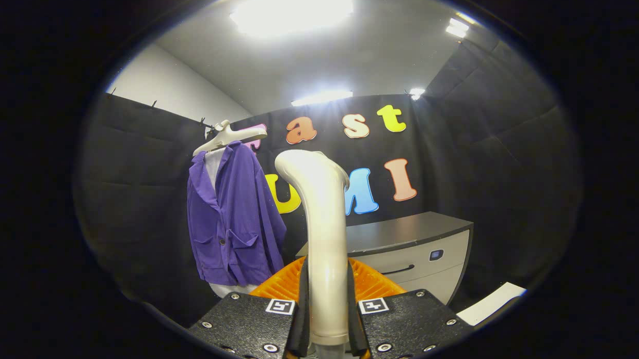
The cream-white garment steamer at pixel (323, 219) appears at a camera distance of 13.3 cm.
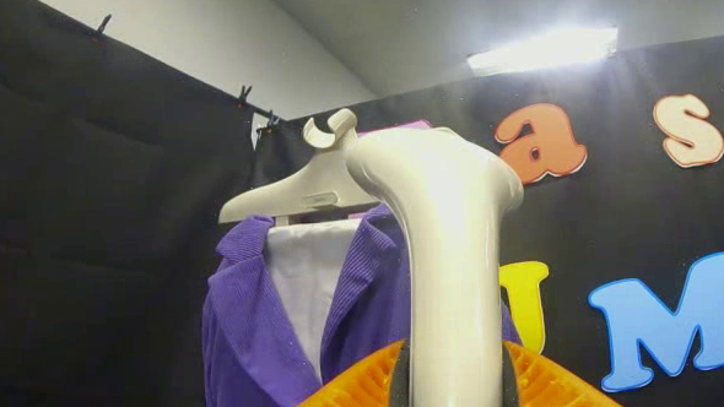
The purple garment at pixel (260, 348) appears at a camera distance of 36.1 cm.
